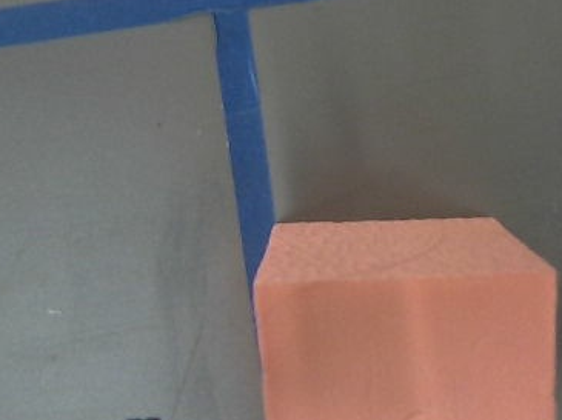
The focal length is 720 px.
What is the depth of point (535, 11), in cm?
18.5
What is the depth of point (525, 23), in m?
0.185
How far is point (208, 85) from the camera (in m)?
0.190
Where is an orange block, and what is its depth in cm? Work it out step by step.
Position in the image: (407, 333)
Endpoints: (263, 383), (552, 379)
Span in pixels = √((552 - 263)² + (383 - 379)²) = 289 px
Actual span ≈ 5.5 cm
Distance from the camera = focal length · actual span / span in pixels = 720 · 5.5 / 289 = 13.7 cm
